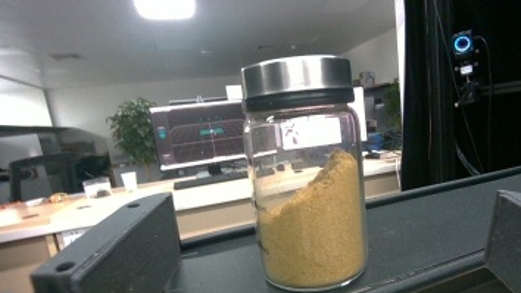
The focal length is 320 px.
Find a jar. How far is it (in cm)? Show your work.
Pixel: (309, 183)
Edges: (298, 55), (312, 291)
Span in pixels = sqrt((312 - 298)^2 + (291 - 55)^2) = 236 px
Physical span ≈ 11.2 cm
Depth = focal length * physical span / span in pixels = 320 * 11.2 / 236 = 15.2 cm
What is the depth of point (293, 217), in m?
0.151
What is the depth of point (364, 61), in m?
4.986
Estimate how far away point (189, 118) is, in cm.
185.3
